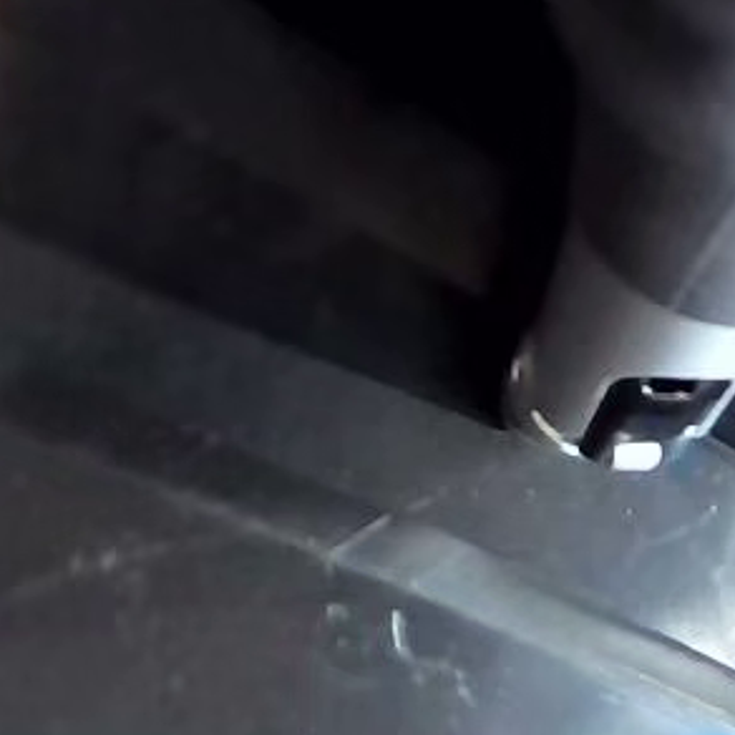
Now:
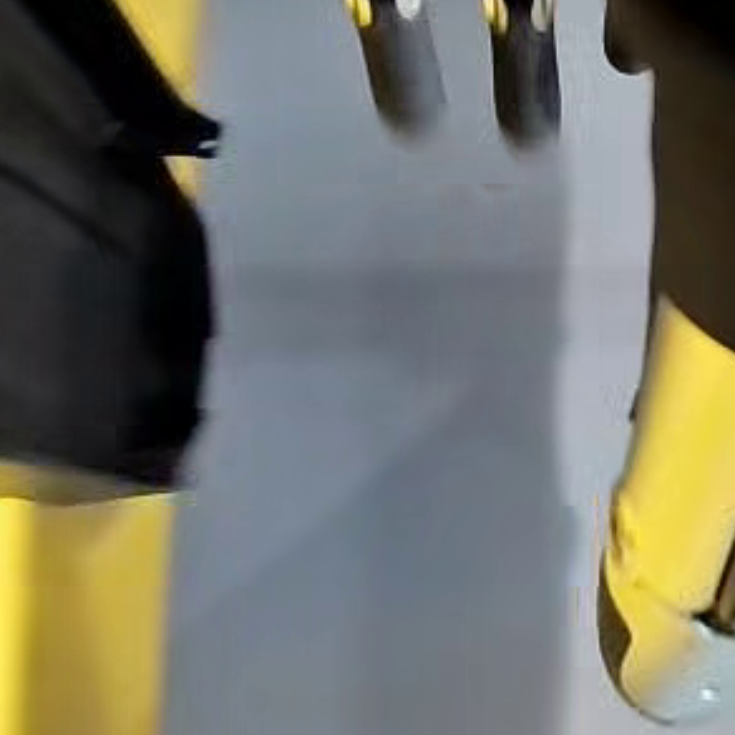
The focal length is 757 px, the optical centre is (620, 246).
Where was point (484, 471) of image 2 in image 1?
hidden
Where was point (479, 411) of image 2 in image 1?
hidden
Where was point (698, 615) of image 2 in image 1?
moved
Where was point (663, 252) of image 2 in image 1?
on the gripper
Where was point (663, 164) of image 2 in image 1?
on the gripper
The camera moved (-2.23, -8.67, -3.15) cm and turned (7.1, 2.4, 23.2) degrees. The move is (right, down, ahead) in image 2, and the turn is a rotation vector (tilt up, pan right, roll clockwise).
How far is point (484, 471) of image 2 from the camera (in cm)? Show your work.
Same point in image 1: hidden, so can't triangulate
Depth by eye ≈ 69.9 cm
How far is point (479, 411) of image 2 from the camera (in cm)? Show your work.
Same point in image 1: hidden, so can't triangulate
Depth by eye ≈ 71.1 cm
